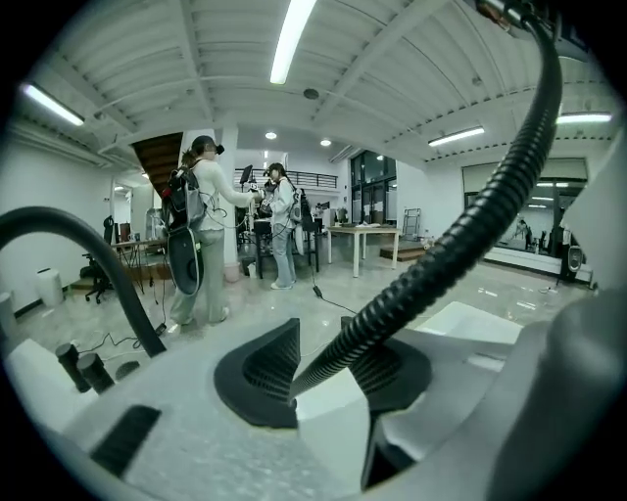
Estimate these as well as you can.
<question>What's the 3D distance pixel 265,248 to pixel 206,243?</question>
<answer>4.9 feet</answer>
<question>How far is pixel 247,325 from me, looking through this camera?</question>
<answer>3.7 feet</answer>
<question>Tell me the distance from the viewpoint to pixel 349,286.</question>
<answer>6.4 feet</answer>
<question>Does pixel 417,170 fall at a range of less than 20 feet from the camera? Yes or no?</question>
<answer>yes</answer>
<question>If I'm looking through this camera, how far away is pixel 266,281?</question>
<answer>6.8 feet</answer>
